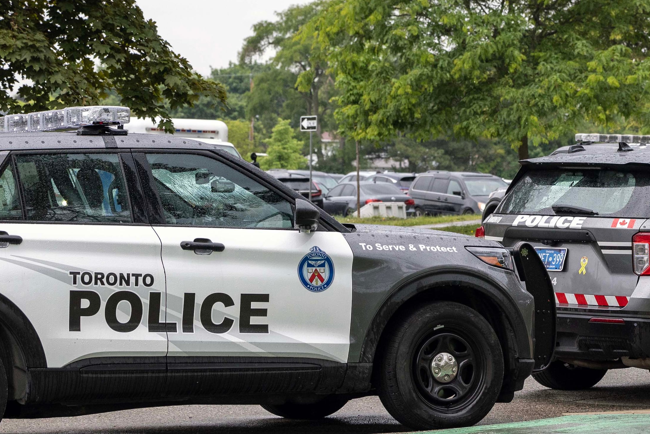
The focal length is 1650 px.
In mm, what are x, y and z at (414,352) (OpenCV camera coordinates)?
(522, 791, 9705)

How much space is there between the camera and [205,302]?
9.14 meters

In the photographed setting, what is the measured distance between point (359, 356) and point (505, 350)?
3.30 feet

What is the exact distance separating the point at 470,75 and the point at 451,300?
22.7 meters

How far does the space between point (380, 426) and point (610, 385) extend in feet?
10.6

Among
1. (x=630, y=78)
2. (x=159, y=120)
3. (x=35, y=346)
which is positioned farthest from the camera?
(x=630, y=78)

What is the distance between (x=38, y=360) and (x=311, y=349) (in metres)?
1.56

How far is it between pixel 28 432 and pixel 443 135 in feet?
97.2

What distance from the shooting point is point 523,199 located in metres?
11.5

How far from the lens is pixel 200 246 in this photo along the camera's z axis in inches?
359

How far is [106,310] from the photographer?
8.88 metres

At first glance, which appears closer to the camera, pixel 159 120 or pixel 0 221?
pixel 0 221

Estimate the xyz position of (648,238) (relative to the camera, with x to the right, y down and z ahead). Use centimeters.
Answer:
(209, 14, 1064)

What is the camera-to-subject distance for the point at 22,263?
28.5ft

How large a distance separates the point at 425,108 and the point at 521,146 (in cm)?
211

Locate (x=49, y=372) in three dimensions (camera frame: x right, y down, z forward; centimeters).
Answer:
(-142, 80, 872)

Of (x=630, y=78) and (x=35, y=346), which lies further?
(x=630, y=78)

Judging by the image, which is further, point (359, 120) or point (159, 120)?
point (359, 120)

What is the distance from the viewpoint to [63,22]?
21.0 meters

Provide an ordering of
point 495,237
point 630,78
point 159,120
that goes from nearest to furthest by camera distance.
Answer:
point 495,237 < point 159,120 < point 630,78

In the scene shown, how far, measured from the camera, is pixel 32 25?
20416 mm

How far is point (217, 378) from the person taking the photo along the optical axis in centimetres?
915

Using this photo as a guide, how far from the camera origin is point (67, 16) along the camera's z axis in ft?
68.4
